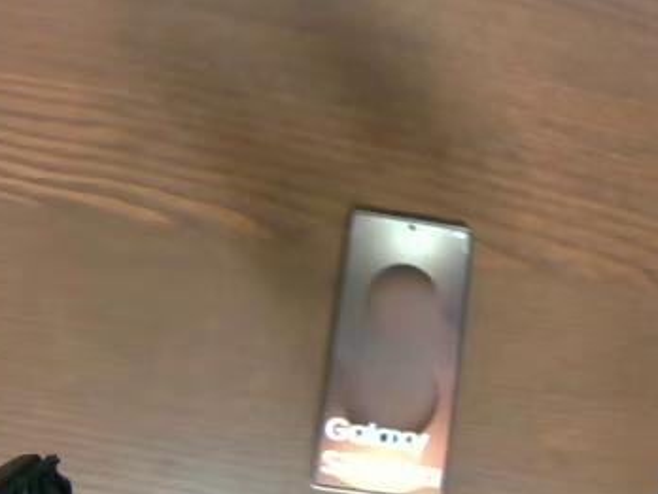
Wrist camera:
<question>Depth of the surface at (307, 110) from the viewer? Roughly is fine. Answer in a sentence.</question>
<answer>Relative to the camera, the surface at (307, 110) sits at a depth of 401 mm.</answer>
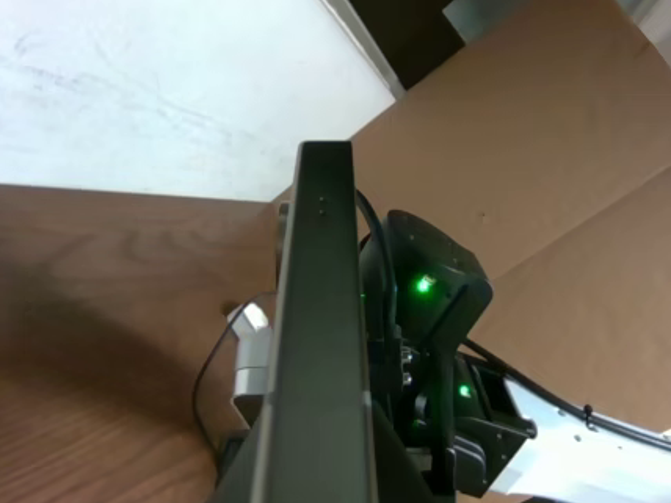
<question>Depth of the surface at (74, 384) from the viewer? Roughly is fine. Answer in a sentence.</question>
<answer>Relative to the camera, the surface at (74, 384) sits at a depth of 443 mm.</answer>
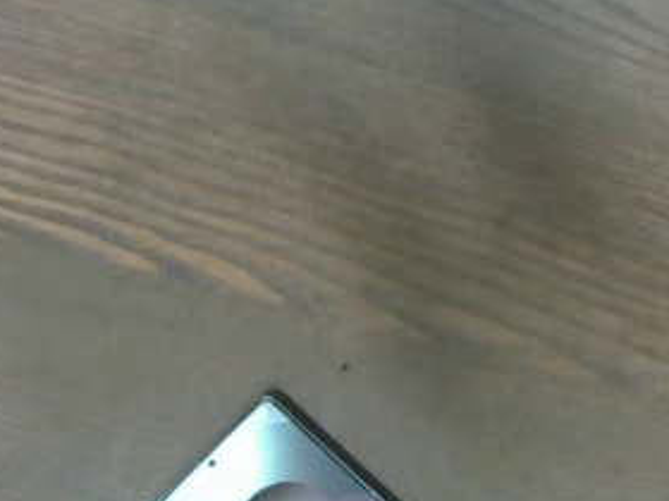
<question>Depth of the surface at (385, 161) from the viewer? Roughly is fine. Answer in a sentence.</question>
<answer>Relative to the camera, the surface at (385, 161) sits at a depth of 415 mm.</answer>
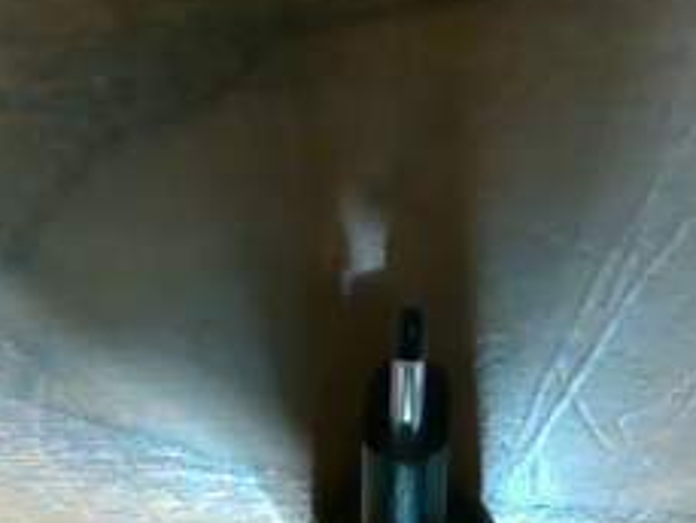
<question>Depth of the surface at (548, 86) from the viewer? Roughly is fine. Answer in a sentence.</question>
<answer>Relative to the camera, the surface at (548, 86) sits at a depth of 64 mm.</answer>
